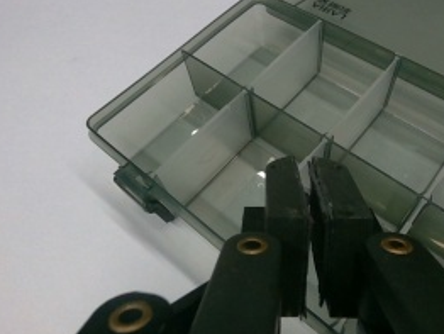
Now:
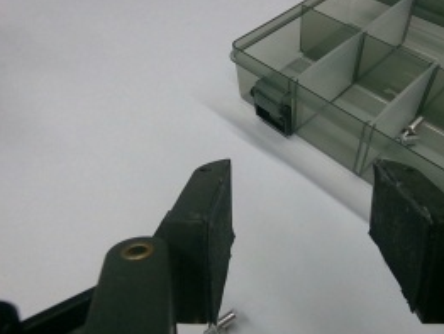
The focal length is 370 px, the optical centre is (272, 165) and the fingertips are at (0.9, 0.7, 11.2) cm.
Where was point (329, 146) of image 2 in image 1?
[213, 231]
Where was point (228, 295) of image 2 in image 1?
out of view
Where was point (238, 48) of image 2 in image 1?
[91, 127]
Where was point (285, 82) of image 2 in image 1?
[142, 178]
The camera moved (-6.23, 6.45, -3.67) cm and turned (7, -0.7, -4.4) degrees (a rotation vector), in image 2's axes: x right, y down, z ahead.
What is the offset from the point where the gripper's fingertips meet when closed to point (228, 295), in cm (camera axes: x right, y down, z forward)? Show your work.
Same point in image 1: out of view, so can't triangulate
Depth ≈ 16.8 cm
Right of the camera = (x − centre x) × depth ÷ focal length = (228 − 272) × 16.8 ÷ 370 = -2.0 cm
Down from the camera = (y − centre y) × depth ÷ focal length = (295 − 165) × 16.8 ÷ 370 = 5.9 cm
Offset = (right, down, depth) − fingertips = (-2.0, 5.9, 16.8) − (0.9, 0.7, 11.2) = (-2.9, 5.2, 5.6) cm
If I closed now, would that point be between the fingertips? no
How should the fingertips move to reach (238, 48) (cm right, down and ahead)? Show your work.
Same point in image 1: (91, 127)
Lens distortion: small
Without the rotation = (91, 127) rotated by (-7, 0.7, 4.4) degrees = (100, 159)
Disparity in x = 100 − 238 = -138 px
Pixels from centre = 100 − 272 = -172 px
Depth = (focal length × move right − pixels from centre × move ahead) ÷ disparity = (370 × (-6.23) − (-172) × (-3.67)) ÷ (-138) = (-2305.1 − 631.24) ÷ (-138) = -2936.34 ÷ (-138) = 21.3 cm
Right of the camera = (x − centre x) × depth ÷ focal length = (238 − 272) × 21.3 ÷ 370 = -2.0 cm
Down from the camera = (y − centre y) × depth ÷ focal length = (48 − 165) × 21.3 ÷ 370 = -6.7 cm
Offset = (right, down, depth) − fingertips = (-2.0, -6.7, 21.3) − (0.9, 0.7, 11.2) = (-2.9, -7.4, 10.1) cm
If I closed now, would that point be between the fingertips? no
